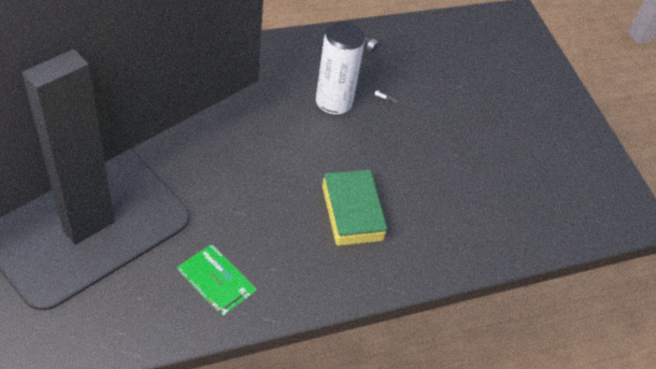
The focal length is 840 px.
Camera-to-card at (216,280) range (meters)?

1.028 m.

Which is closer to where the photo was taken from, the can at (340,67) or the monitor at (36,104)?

The monitor.

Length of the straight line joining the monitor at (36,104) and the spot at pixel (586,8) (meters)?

2.258 m.

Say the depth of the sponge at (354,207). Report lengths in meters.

1.085 m.

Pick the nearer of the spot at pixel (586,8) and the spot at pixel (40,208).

The spot at pixel (40,208).

